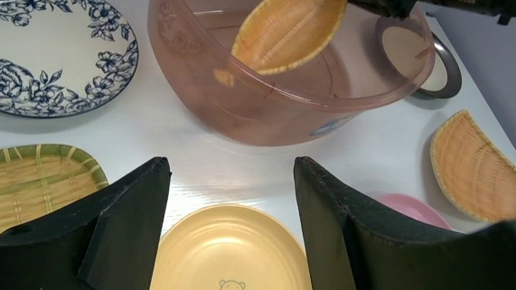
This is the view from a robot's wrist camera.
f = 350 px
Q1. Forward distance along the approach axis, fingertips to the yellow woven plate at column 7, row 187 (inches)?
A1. That'd be 3.3in.

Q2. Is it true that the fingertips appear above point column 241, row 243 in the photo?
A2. Yes.

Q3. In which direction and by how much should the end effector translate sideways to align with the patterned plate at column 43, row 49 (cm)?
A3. About 24.3cm to the left, I think.

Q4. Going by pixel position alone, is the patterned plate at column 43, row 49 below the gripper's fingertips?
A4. No.

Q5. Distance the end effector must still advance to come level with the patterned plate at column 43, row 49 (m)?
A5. About 0.268m along the axis.

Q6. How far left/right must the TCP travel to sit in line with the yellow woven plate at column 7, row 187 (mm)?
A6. About 221mm to the left.

